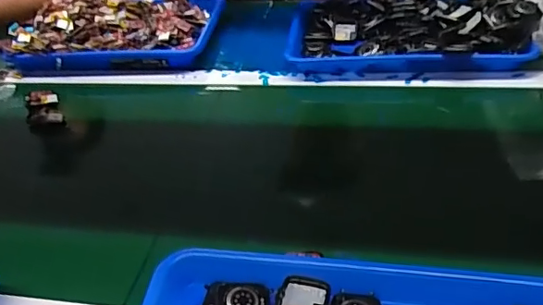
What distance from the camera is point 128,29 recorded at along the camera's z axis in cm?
91.9

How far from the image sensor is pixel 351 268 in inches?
16.95

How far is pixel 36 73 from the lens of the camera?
0.860m

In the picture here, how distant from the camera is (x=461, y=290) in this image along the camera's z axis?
1.318 feet

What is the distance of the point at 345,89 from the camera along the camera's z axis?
765 millimetres

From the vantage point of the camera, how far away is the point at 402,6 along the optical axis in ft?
2.748

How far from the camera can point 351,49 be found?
0.774 m

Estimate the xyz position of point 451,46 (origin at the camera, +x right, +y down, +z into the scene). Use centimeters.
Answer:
(23.2, -13.4, 71.5)

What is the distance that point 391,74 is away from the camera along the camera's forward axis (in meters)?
0.732

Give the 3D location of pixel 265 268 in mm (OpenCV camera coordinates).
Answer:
(-5, 99, 438)

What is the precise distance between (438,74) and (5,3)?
80.6 centimetres

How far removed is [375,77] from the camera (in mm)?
739

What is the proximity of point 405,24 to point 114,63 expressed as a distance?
0.444m

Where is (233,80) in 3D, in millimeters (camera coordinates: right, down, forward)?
(-58, -103, 792)
